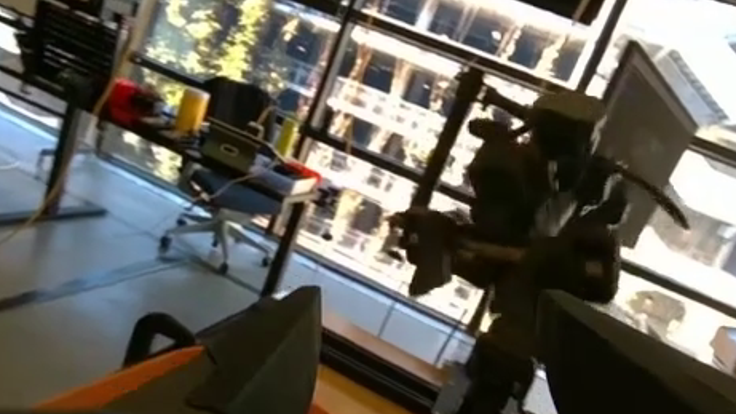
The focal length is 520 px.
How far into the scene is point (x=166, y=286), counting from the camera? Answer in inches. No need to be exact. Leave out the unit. 108
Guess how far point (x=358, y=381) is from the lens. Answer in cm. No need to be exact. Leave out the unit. 77
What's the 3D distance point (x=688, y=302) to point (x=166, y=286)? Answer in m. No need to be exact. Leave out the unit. 3.24
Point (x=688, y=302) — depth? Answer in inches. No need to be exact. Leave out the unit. 130
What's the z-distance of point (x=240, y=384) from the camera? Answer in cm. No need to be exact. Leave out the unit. 7
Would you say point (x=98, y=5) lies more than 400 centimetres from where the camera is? no
